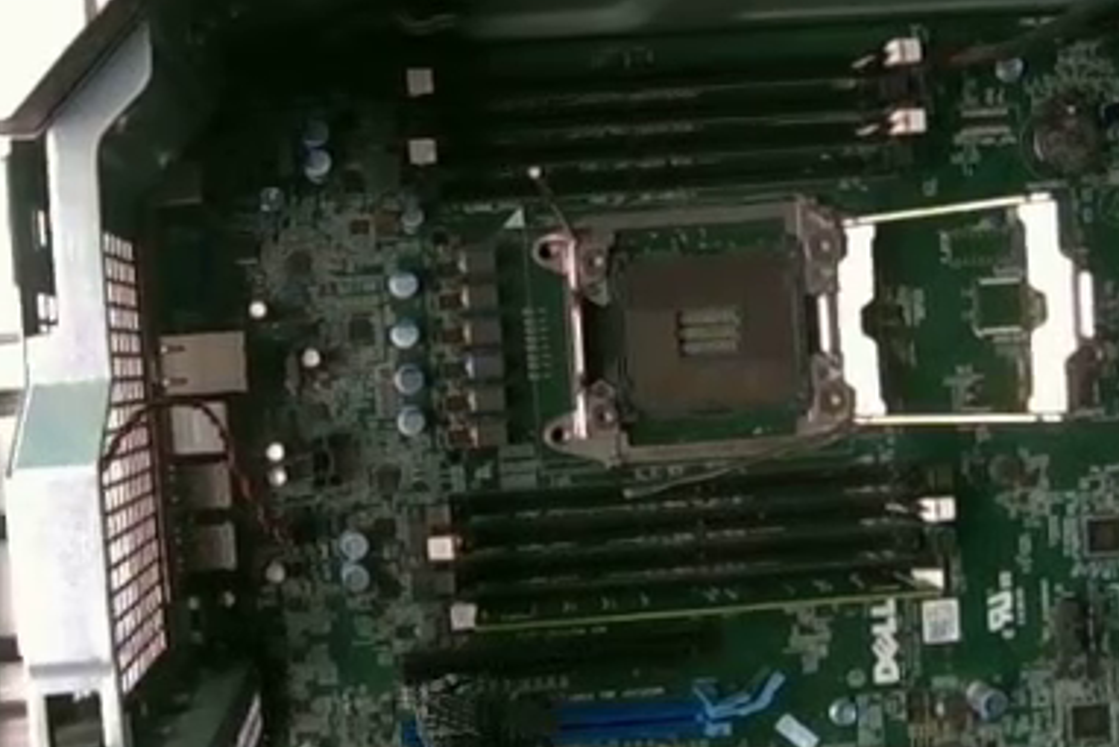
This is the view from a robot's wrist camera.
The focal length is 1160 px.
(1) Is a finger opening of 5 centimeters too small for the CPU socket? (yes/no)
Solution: Yes
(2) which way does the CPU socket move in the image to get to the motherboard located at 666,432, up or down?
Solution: Down
